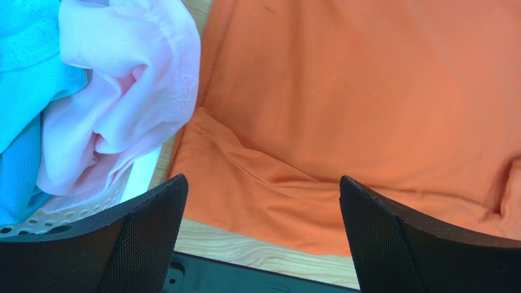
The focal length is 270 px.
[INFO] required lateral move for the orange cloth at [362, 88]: Right
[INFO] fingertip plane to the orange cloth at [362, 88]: 13.4 centimeters
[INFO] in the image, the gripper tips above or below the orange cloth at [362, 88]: Below
